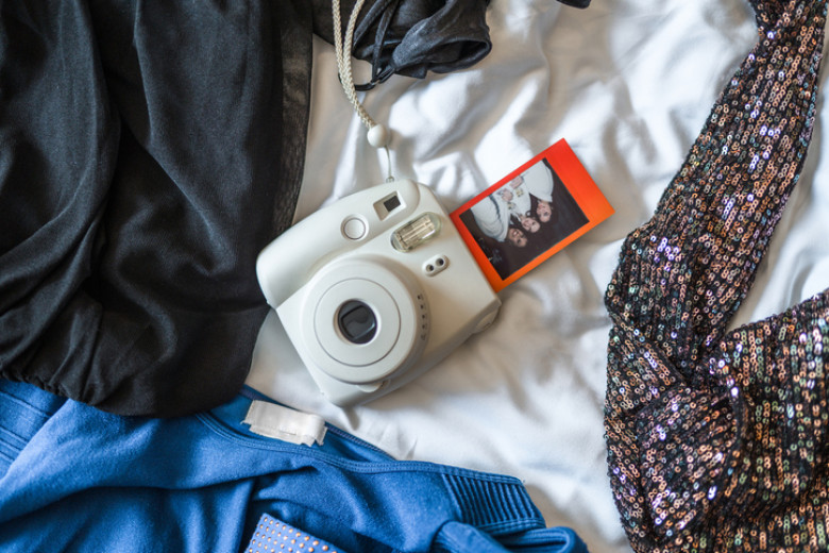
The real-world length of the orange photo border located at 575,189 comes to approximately 8.1 cm.
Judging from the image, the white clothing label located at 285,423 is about 4.6 cm long.
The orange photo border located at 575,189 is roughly 5.2 cm across.
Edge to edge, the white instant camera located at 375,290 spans 11.2 cm.
